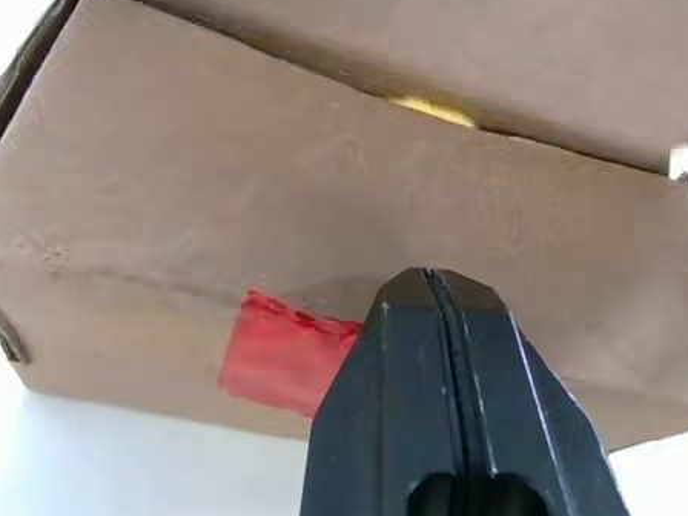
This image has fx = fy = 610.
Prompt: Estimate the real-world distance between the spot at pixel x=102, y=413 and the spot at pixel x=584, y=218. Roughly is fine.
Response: 11 cm.

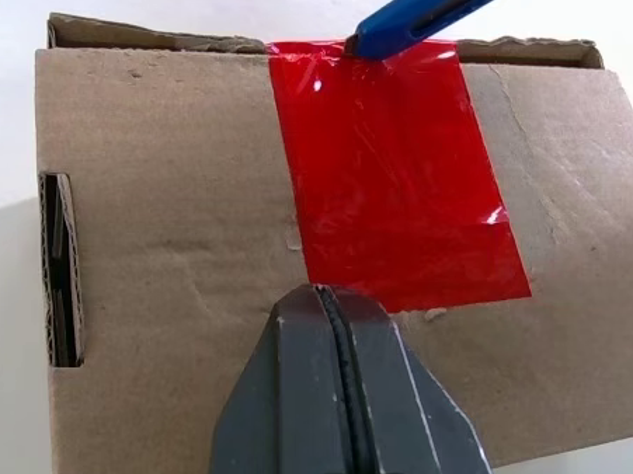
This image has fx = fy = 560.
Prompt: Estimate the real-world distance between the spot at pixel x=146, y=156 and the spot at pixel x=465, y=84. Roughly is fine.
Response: 7 cm.

